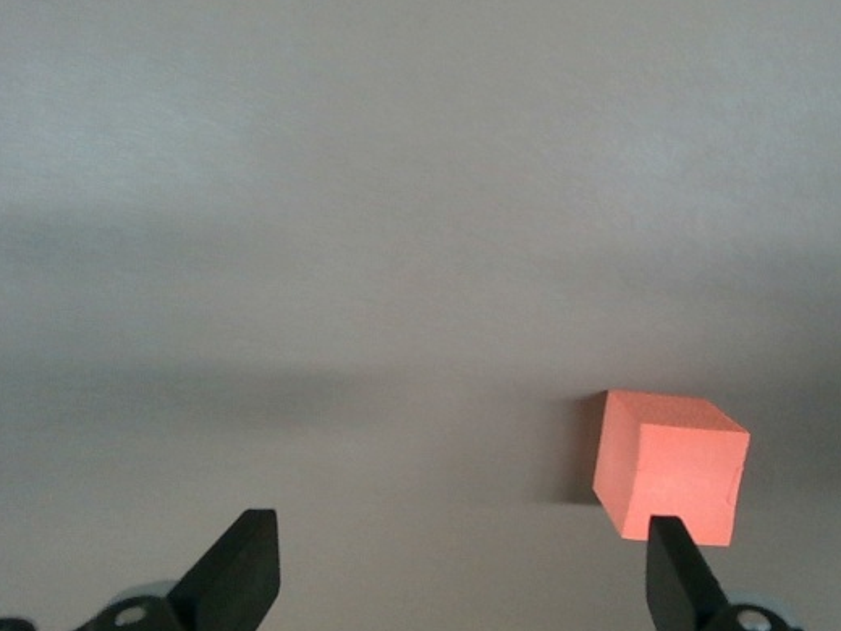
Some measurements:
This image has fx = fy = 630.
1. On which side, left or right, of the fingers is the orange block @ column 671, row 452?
right
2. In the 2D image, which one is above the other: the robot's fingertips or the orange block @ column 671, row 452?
the orange block @ column 671, row 452
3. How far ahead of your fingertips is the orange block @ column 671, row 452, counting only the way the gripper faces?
143 millimeters
